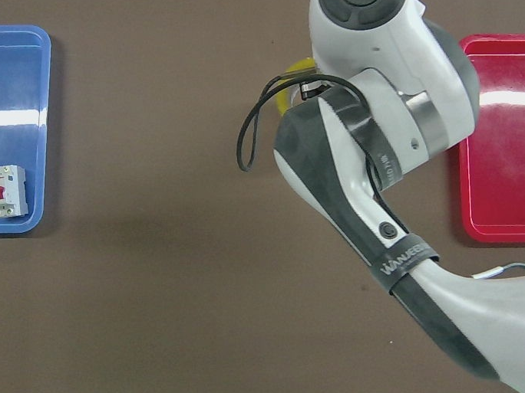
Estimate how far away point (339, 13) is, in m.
0.400
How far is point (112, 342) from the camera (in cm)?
82.4
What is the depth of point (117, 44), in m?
0.880
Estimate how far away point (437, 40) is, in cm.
42.7
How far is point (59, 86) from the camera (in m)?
0.866
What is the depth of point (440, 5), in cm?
88.3
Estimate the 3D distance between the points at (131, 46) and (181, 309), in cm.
43.9
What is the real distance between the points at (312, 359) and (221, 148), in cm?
36.2
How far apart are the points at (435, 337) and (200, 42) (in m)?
0.642
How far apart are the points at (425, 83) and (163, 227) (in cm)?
55.0
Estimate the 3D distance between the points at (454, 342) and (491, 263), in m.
0.535
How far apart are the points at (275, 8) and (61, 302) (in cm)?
59.1
